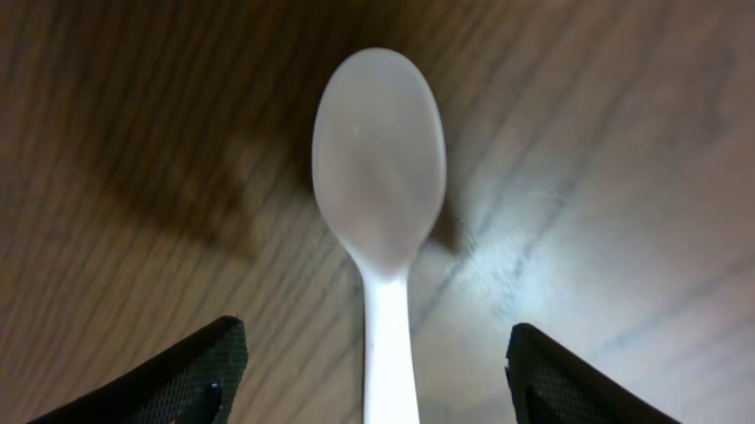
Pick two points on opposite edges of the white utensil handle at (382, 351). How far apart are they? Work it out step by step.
Physical size ≈ 1.5 cm
Endpoints: (366, 352), (411, 350)
Size in the image = sqrt((411 - 366)^2 + (352 - 350)^2) = 45 px
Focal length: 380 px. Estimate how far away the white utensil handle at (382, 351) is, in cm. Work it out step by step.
Distance = focal length * physical size / size in the image = 380 * 1.5 / 45 = 12.7 cm
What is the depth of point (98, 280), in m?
0.11
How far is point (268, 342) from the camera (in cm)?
12.4
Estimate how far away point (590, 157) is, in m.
0.10
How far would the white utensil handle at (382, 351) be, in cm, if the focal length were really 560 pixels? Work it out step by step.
Distance = focal length * physical size / size in the image = 560 * 1.5 / 45 = 18.7 cm
